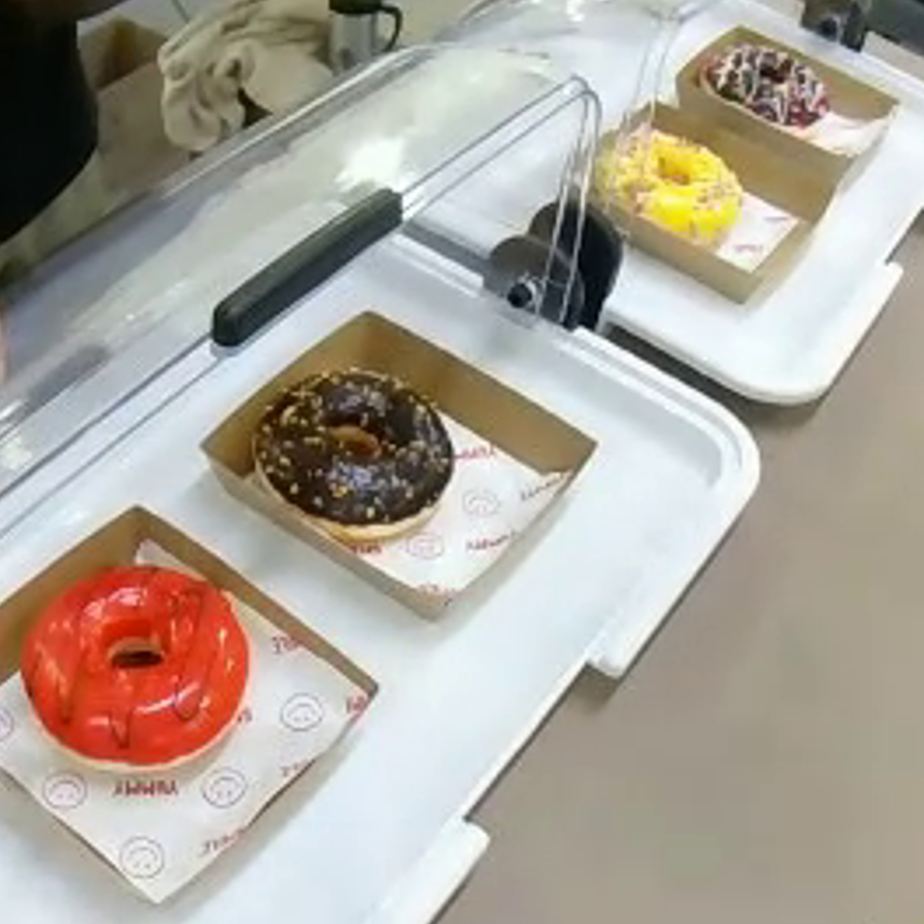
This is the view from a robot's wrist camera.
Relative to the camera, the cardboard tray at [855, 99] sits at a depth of 857 mm.
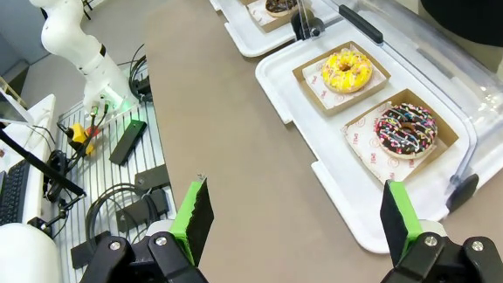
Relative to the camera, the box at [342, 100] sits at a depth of 566 mm.
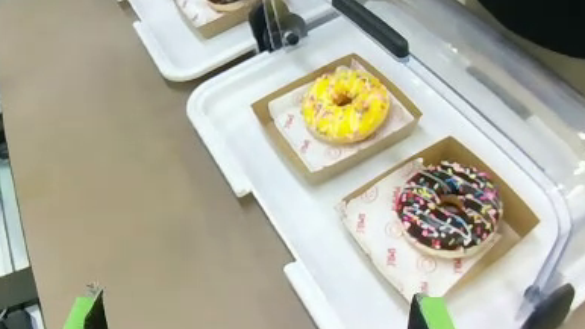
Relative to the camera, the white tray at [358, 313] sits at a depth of 453 mm.
